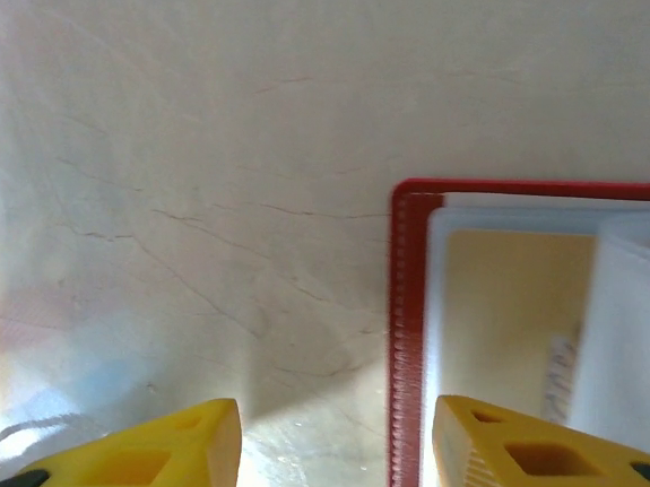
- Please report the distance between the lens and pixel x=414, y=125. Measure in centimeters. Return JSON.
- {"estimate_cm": 10.4}
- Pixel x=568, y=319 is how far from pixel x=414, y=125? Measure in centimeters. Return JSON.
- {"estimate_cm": 5.5}
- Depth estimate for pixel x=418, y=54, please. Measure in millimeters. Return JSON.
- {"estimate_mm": 100}
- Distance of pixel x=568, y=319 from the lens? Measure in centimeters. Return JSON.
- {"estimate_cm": 9.6}
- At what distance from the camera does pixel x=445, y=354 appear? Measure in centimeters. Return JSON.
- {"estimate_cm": 11.2}
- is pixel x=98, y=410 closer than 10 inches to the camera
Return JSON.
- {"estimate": true}
